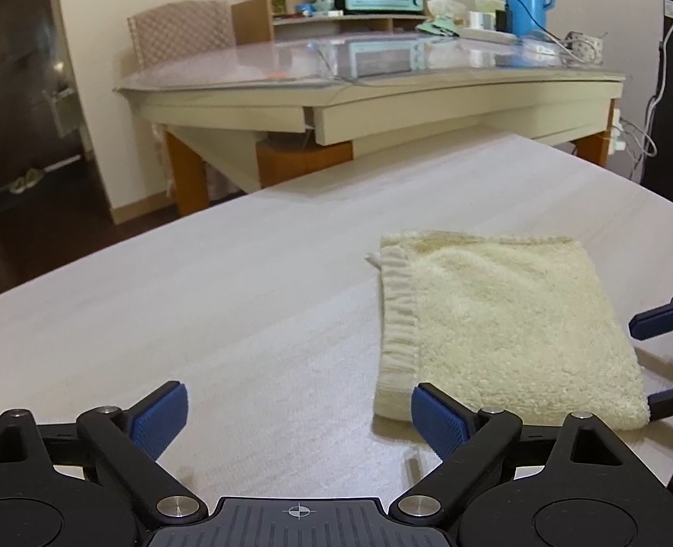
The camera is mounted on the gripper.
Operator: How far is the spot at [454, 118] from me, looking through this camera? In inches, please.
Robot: 20.1
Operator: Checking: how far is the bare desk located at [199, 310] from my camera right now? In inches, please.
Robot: 9.8
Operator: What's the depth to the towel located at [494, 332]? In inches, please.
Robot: 7.9
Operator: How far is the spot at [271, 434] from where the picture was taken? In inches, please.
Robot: 6.8
